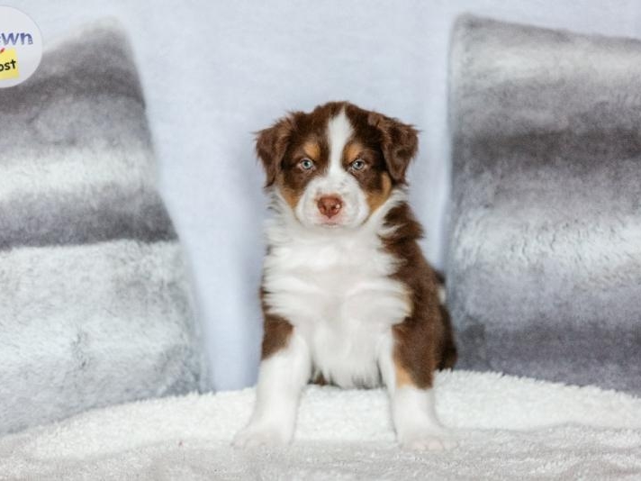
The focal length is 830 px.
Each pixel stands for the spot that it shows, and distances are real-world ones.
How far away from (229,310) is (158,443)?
3.64 ft

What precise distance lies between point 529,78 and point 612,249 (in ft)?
2.90

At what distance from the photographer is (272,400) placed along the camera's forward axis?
3196mm

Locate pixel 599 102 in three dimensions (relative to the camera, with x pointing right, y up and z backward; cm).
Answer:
(126, 62, -374)

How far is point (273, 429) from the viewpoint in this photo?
10.3ft

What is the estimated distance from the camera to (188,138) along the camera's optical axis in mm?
4050

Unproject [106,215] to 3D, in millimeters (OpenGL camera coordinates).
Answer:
(-965, 112, -3715)

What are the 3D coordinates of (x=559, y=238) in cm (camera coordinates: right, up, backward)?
(108, 1, -372)

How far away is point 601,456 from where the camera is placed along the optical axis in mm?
2841

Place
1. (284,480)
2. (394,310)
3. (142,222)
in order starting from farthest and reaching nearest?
(142,222), (394,310), (284,480)

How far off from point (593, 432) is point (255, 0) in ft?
8.26

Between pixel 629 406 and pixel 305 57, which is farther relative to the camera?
pixel 305 57

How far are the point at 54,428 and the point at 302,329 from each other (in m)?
1.08

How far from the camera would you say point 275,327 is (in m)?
3.33

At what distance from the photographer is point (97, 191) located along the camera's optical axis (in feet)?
12.2

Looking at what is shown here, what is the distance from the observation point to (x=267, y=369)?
10.7 ft

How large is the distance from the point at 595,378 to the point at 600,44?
1.53 meters

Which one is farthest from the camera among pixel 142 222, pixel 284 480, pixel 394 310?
pixel 142 222

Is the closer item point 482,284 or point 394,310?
point 394,310

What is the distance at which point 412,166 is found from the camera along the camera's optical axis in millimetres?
4121

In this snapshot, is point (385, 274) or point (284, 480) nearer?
point (284, 480)

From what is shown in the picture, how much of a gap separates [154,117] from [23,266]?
3.14ft

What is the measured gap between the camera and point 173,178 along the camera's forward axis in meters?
4.04
